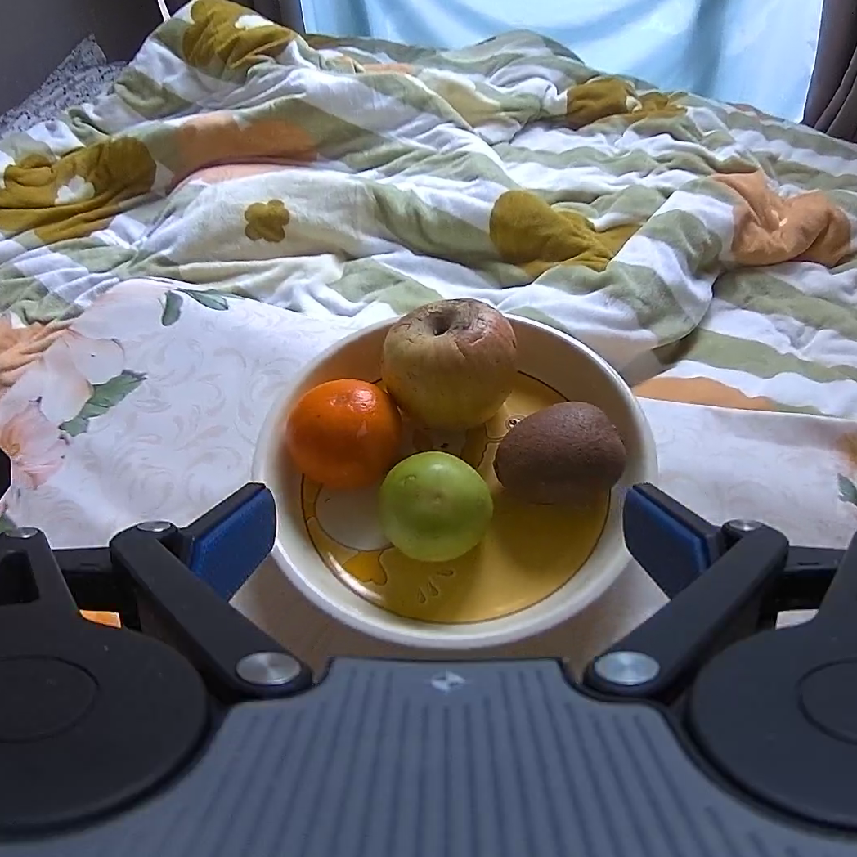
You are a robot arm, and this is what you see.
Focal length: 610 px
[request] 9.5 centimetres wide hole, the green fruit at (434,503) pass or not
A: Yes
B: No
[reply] A: Yes
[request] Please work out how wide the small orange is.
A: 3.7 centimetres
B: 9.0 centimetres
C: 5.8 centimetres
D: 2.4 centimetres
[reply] C: 5.8 centimetres
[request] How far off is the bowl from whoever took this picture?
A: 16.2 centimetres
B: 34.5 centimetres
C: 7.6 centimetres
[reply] B: 34.5 centimetres
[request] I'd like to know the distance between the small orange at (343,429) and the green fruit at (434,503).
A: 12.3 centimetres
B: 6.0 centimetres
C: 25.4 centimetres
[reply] B: 6.0 centimetres
